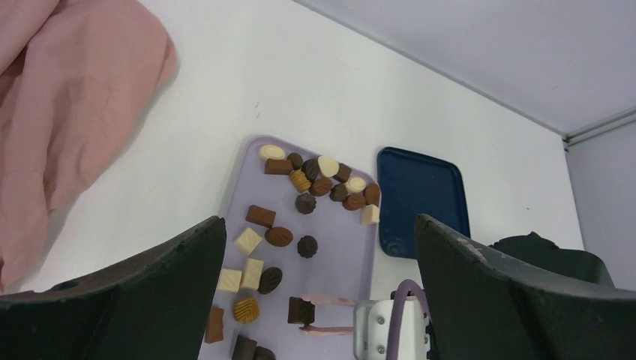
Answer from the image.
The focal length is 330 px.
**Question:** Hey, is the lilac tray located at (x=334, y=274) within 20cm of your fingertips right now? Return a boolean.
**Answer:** False

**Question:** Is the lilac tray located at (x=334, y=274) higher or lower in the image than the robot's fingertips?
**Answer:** Lower

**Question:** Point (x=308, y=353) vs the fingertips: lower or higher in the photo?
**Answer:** Lower

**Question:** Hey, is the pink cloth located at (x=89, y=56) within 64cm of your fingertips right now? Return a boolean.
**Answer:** True

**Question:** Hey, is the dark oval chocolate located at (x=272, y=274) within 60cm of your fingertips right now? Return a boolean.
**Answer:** True

